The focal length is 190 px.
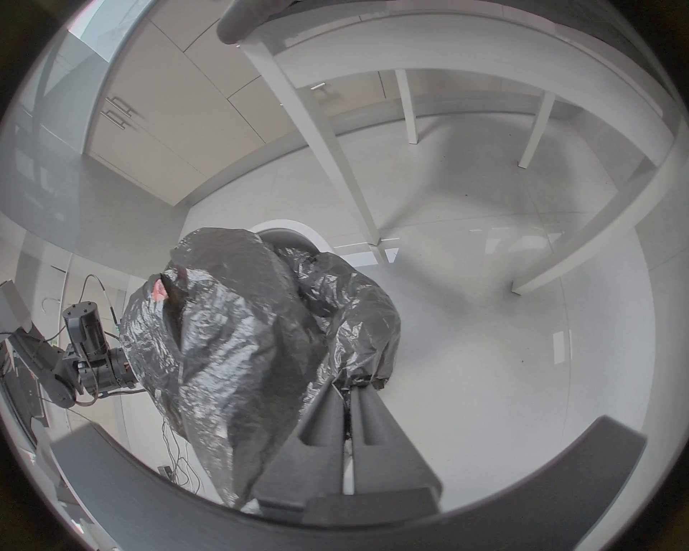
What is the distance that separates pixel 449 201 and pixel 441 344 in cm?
33.1

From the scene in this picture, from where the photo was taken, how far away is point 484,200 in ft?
1.197

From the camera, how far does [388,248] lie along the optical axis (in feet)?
1.383

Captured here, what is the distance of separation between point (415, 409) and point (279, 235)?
1.299 ft

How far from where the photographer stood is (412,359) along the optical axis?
33.8 centimetres

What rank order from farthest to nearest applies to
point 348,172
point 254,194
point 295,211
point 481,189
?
1. point 254,194
2. point 295,211
3. point 481,189
4. point 348,172

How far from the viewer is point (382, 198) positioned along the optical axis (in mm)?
465

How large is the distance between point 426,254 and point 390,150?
365 mm

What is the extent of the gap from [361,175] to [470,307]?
1.496 ft

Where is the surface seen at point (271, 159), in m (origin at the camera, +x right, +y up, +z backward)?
(-0.324, 0.520, -0.714)

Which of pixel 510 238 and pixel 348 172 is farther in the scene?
pixel 510 238

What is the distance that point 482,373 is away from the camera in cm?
28.1

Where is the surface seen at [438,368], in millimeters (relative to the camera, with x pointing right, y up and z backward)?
(185, -181, -315)

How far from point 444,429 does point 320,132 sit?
52.2cm

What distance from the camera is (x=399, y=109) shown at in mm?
487

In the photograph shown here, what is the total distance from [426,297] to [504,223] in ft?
0.852

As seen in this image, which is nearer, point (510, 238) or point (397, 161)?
point (510, 238)

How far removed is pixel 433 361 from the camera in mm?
323

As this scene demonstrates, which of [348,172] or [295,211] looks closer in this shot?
[348,172]

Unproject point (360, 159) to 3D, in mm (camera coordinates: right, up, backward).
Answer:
(55, 371, -534)

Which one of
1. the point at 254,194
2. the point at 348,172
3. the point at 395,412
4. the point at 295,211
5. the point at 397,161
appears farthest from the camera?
the point at 254,194

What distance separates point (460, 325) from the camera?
1.059 feet

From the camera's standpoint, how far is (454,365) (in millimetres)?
306
